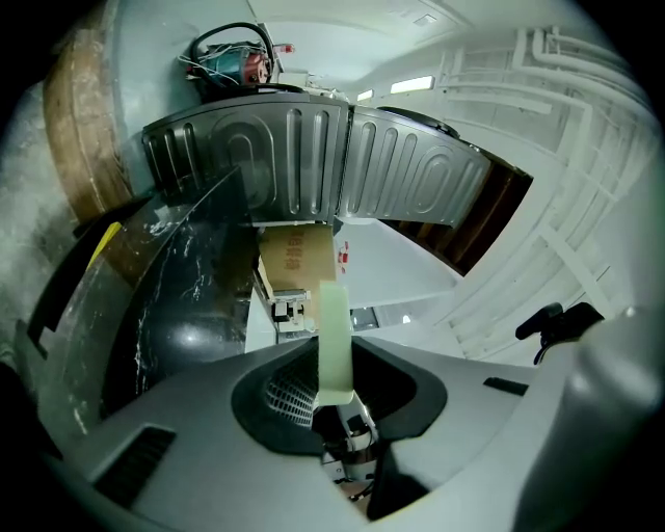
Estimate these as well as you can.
distance from camera to the surface at (431, 269) (m): 1.808
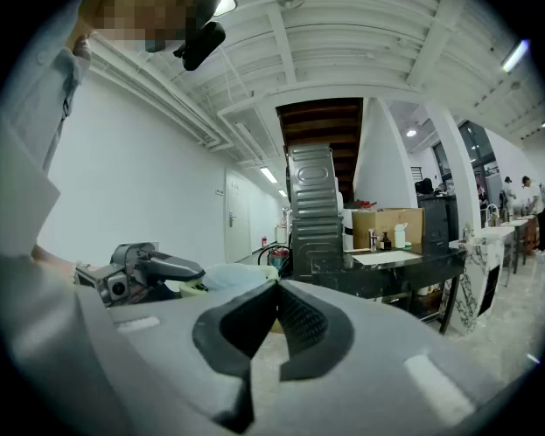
distance from camera to the surface at (359, 289) (m): 0.526
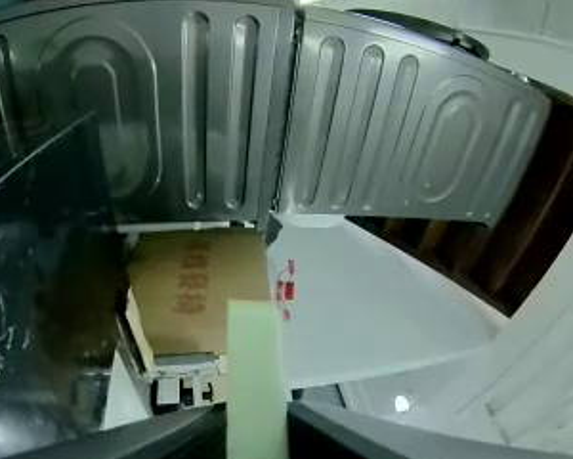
distance from camera to the surface at (331, 274) (m): 1.871
